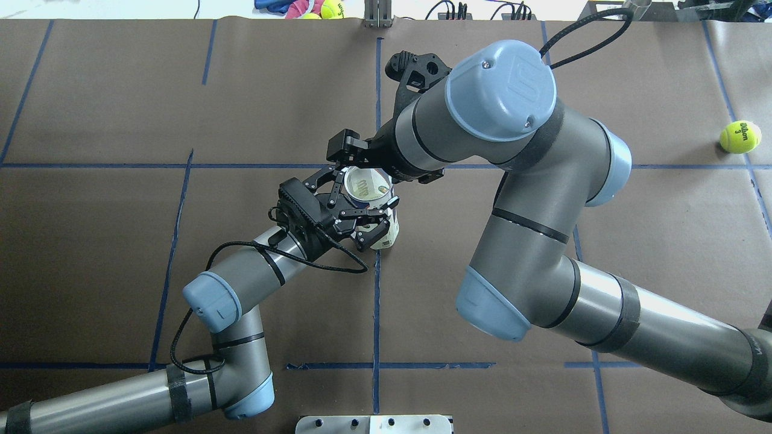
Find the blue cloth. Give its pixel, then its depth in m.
(282, 6), 1.170 m
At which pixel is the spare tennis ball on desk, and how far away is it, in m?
(330, 9), 1.114 m
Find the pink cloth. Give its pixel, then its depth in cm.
(297, 9), 116.1 cm
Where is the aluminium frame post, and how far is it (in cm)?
(377, 13), 99.2 cm
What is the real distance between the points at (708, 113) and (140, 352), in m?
1.275
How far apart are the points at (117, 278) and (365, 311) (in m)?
0.479
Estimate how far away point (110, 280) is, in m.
0.800
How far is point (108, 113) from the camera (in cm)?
93.7
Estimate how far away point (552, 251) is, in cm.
37.8
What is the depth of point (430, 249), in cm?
83.1
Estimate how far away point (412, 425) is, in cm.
70.9
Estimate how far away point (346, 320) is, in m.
0.783
